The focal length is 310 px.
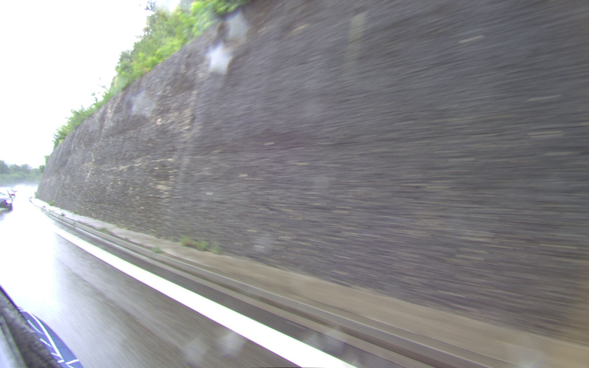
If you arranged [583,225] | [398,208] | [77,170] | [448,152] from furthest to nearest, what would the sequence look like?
[77,170] → [398,208] → [448,152] → [583,225]

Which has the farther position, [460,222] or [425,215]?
[425,215]

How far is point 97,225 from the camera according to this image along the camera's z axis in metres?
11.2

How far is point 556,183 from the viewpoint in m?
2.91

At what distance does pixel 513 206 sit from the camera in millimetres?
3066

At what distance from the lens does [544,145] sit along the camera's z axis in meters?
3.00

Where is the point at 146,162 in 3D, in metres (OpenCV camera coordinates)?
(-4.73, -0.66, 10.09)

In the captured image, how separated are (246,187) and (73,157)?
21514 millimetres

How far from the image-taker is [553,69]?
311 centimetres

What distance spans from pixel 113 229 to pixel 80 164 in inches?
446

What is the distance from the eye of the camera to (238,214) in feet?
19.4

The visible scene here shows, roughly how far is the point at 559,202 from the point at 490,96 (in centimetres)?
130

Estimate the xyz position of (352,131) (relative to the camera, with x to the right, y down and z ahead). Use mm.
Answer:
(950, -759, 4647)

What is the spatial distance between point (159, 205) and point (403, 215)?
7.07m

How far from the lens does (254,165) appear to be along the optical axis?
240 inches

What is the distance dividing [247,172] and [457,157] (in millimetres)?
3774

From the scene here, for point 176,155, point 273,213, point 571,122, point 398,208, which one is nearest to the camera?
point 571,122

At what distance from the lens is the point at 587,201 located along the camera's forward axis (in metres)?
2.69

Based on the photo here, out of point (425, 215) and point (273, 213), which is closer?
point (425, 215)

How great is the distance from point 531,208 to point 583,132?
2.61 ft

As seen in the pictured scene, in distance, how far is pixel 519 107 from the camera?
3.22 meters

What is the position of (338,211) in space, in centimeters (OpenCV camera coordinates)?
(70, 40, 442)

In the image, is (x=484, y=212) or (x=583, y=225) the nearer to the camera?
(x=583, y=225)
